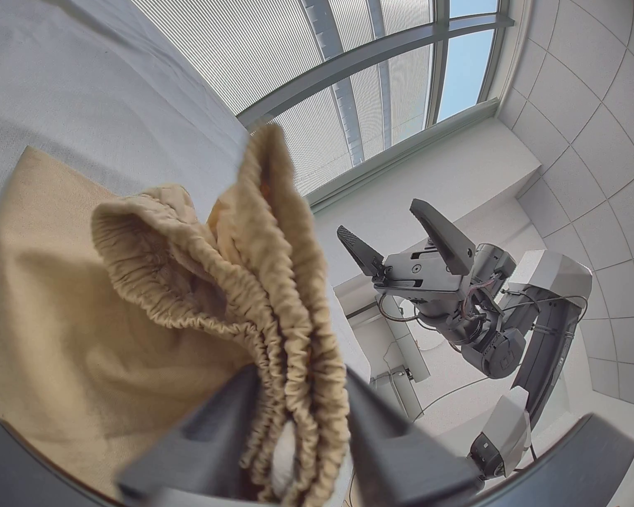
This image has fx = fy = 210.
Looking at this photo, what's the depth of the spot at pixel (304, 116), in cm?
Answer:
128.1cm.
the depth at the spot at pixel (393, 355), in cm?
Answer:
232.2cm.
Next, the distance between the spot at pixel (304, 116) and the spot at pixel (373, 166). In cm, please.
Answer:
83.6cm.
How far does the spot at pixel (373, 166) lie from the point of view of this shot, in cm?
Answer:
186.1cm.
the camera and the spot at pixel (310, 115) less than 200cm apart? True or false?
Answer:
True.
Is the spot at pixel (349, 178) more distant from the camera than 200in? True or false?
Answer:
False.
